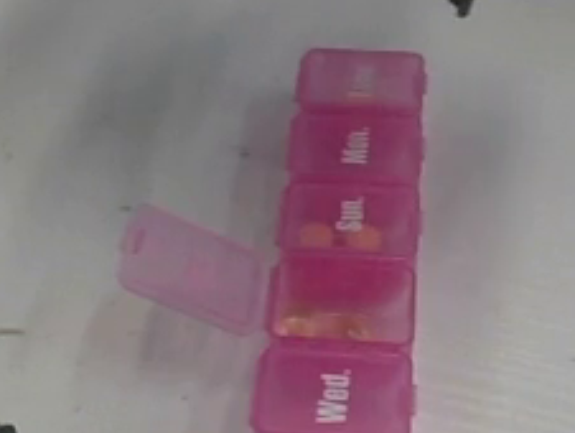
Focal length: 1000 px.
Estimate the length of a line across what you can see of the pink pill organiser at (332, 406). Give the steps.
Physical span: about 8.0 cm
Opposite edges: (121, 254), (416, 266)
Span in the image = sqrt((416 - 121)^2 + (266 - 254)^2) = 295 px
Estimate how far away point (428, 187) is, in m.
0.314
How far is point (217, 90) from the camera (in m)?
0.343
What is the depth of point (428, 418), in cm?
26.8
